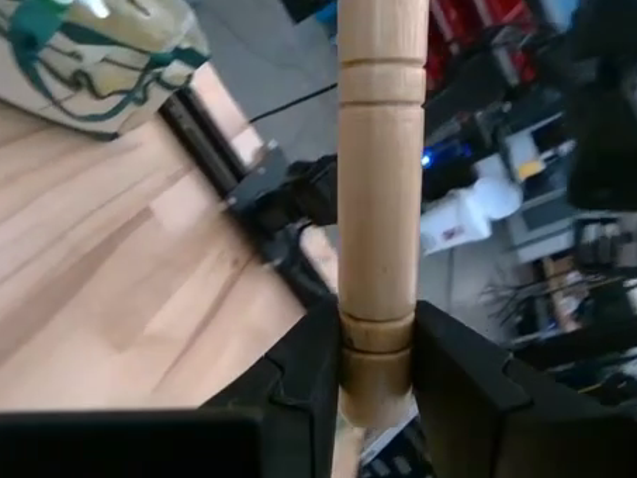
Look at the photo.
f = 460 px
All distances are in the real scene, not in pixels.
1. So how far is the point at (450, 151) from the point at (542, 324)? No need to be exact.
I'd say 2.67 m.
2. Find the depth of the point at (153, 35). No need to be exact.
The depth is 0.41 m.
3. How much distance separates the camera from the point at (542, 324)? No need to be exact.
Roughly 5.40 m.
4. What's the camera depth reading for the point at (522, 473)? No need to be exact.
That's 0.05 m.
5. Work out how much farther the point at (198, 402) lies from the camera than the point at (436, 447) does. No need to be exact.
Just about 0.40 m.
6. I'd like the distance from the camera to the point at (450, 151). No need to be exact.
4.18 m, roughly.
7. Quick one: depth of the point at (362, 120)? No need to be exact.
About 0.09 m.
